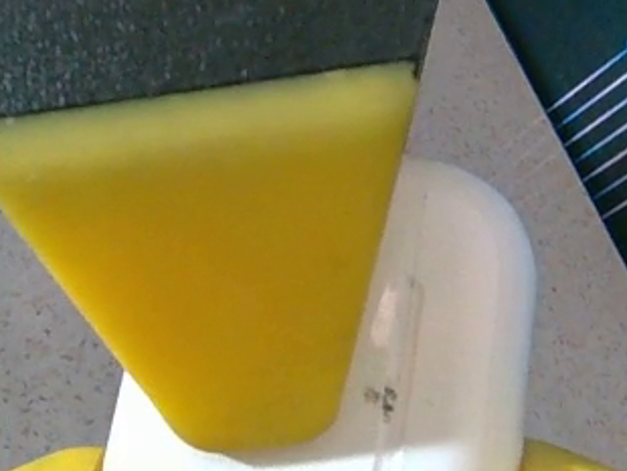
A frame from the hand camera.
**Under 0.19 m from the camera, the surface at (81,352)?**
no

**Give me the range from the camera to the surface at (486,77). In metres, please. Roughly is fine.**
Estimated at 0.65 m.

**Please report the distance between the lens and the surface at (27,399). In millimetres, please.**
Approximately 306 mm.

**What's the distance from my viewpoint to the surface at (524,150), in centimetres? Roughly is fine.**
Approximately 63 cm.

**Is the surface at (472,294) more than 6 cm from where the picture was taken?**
yes

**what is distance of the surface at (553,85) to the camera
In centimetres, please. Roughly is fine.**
It's roughly 71 cm from the lens.

